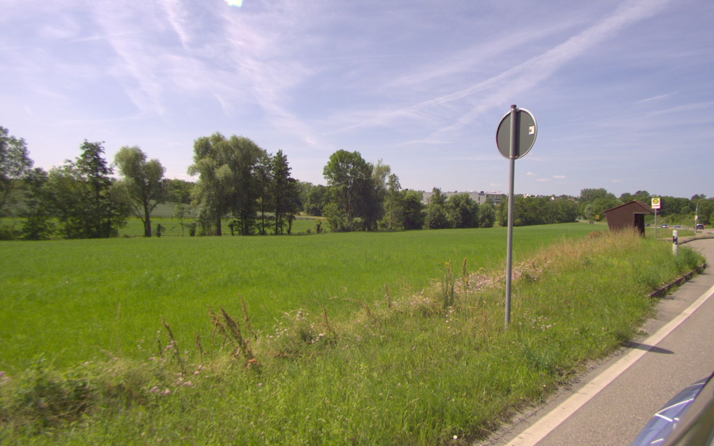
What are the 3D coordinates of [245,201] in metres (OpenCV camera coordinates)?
(-21.82, -4.08, 76.45)

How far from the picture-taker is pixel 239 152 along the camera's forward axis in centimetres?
7332

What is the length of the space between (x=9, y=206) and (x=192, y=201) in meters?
27.8

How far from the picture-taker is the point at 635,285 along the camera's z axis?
7476 millimetres

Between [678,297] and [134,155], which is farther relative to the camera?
[134,155]

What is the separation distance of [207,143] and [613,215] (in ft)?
218

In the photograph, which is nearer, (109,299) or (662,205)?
(109,299)

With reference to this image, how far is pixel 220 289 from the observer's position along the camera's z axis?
34.5 ft

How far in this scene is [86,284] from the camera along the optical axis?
11.4 m

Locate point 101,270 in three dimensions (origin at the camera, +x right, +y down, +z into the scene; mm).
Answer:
(-9932, 1797, 15141)

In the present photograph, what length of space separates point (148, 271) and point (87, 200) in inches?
2343

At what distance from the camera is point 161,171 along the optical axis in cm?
6557

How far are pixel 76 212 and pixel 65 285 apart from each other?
58654mm

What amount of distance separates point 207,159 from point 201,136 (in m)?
6.69

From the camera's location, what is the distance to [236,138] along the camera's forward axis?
7323 cm

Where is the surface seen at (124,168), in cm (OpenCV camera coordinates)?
(-3866, -867, 6460)

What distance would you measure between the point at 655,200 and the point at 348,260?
22.2 meters

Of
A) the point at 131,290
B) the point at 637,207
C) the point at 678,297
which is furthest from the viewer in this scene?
the point at 637,207

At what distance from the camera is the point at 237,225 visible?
76.5 meters

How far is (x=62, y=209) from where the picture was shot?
195ft

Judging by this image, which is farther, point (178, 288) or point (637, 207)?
point (637, 207)

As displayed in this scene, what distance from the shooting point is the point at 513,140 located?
487cm

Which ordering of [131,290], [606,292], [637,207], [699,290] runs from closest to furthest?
1. [606,292]
2. [699,290]
3. [131,290]
4. [637,207]
